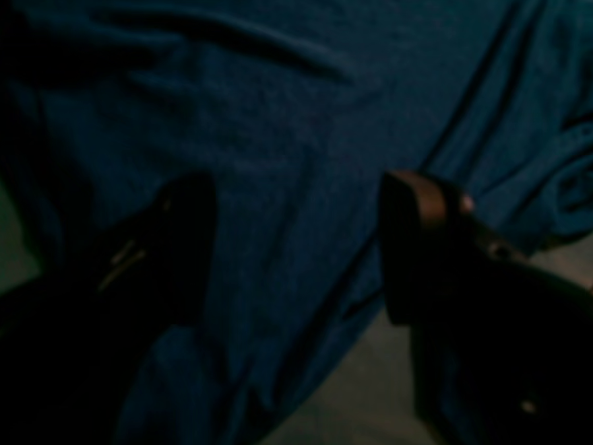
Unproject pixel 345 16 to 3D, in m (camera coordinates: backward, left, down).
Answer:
(-0.222, -0.030, -0.127)

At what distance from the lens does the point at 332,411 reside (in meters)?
0.190

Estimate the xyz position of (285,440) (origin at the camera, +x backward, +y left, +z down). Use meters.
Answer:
(-0.180, 0.005, 0.111)

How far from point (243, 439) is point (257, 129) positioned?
155mm

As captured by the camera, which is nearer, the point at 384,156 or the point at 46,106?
the point at 46,106

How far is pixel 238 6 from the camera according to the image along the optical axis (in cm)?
19.9

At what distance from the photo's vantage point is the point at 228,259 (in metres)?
0.178

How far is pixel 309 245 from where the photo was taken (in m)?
0.192

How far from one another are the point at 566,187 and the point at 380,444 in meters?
0.226

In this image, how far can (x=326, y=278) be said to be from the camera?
191 mm

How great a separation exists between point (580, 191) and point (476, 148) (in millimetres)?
104

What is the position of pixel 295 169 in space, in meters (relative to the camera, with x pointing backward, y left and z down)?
(-0.196, 0.000, -0.029)

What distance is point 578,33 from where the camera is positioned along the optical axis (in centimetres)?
27.7

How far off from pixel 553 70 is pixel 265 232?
0.257 metres

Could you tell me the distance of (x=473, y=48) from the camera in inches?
10.00

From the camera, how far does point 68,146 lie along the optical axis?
0.528ft

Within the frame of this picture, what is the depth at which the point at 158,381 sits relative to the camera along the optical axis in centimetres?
16.1

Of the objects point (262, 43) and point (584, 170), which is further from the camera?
point (584, 170)

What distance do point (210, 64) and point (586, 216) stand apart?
0.951ft

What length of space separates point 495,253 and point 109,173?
0.517 ft
